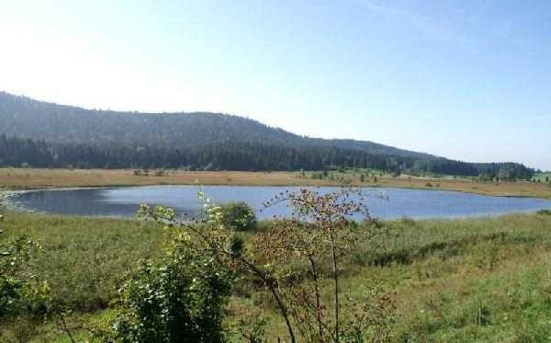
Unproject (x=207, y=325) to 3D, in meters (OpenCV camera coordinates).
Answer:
(-0.97, 2.20, 6.11)

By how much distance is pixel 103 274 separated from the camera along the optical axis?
20.5 meters

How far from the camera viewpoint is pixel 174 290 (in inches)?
233

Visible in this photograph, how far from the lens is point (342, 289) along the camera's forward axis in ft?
66.2

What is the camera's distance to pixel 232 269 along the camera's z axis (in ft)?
21.4

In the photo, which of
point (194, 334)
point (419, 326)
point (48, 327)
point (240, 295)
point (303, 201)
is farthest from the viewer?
point (240, 295)

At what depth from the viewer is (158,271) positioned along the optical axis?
610 centimetres

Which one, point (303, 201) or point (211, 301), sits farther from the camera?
point (303, 201)

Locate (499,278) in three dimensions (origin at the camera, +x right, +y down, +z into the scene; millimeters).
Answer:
(8418, 4010, 16156)

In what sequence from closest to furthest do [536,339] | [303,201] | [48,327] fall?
[303,201], [536,339], [48,327]

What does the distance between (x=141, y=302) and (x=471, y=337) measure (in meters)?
8.34

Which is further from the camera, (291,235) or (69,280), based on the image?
(69,280)

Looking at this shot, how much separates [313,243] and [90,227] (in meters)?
30.6

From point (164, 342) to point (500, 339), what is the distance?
25.8ft

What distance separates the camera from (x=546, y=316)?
10.7 meters

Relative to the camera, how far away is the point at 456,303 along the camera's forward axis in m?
13.7

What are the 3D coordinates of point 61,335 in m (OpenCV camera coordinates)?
(-7.01, 5.35, 14.04)

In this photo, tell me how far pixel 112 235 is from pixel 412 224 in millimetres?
25161

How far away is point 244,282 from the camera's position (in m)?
20.9

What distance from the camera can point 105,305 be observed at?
17969mm

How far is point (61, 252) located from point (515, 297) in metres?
23.1

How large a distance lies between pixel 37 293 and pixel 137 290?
1384 mm

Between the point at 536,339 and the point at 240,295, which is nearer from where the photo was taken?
the point at 536,339
